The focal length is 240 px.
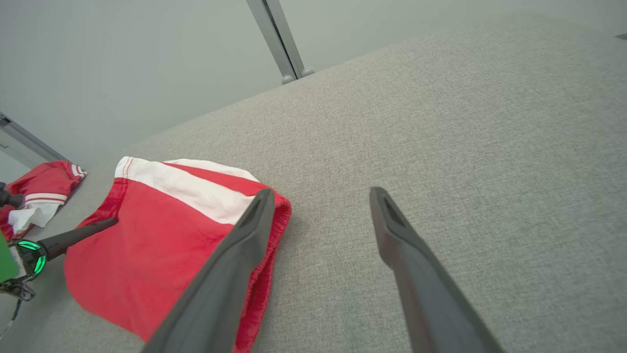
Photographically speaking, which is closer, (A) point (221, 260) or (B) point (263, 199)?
(A) point (221, 260)

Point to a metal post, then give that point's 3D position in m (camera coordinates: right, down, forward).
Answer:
(276, 39), at (-0.102, -0.382, 0.674)

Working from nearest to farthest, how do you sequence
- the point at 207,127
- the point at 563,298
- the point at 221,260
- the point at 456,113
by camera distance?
the point at 221,260
the point at 563,298
the point at 456,113
the point at 207,127

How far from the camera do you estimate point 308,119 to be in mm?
303

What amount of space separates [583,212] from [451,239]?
85 millimetres

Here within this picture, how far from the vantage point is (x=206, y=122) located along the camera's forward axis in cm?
41.6

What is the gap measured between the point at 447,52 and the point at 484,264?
27.4 cm

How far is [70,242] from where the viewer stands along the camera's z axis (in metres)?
0.260

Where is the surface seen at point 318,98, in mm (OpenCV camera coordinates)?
(7, -107, 333)

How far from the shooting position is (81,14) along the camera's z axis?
58.9cm

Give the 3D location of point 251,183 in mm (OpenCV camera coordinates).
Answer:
(-60, 7, 237)

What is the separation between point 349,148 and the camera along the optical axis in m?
0.247

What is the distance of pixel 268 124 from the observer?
0.330m

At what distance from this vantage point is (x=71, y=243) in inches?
10.31

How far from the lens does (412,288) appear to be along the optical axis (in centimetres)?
6.6

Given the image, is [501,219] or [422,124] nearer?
[501,219]

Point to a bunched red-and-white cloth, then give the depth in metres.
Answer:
[43,189], 0.400 metres

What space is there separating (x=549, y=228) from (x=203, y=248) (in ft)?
0.825

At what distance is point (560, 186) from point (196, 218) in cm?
29.1
